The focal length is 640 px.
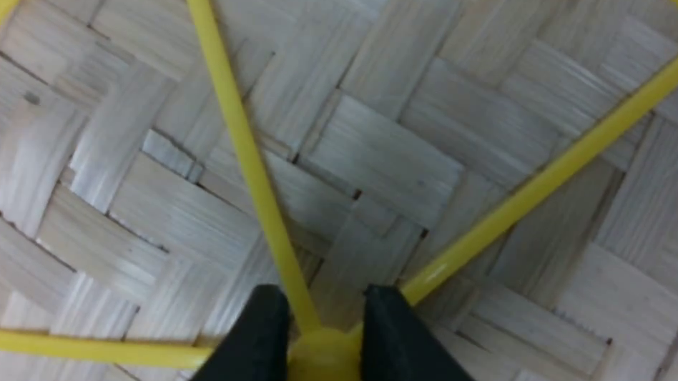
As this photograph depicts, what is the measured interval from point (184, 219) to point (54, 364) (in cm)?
4.2

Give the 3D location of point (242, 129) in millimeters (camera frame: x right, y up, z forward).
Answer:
(-19, 12, 128)

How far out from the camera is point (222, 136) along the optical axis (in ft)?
0.424

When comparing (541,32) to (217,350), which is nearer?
(217,350)

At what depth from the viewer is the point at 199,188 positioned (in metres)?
0.129

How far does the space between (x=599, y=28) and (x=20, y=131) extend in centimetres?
12.0

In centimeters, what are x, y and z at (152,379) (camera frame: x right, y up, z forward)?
(-3.8, -3.8, 13.1)

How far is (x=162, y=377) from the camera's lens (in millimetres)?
130

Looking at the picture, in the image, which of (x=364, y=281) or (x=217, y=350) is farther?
(x=364, y=281)

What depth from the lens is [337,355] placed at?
112mm

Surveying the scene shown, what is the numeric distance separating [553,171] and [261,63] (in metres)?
0.062

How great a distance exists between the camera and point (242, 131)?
128 mm

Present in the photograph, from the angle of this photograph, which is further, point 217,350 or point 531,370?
point 531,370

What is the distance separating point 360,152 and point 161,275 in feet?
0.155

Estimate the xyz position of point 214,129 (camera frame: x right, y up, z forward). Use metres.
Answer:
(-0.025, 0.012, 0.130)

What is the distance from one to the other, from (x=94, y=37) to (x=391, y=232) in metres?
0.073

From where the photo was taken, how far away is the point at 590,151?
129mm

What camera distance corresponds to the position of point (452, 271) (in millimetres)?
127

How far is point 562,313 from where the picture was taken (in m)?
0.129

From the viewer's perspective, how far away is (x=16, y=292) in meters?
0.135

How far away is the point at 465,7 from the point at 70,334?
105 millimetres
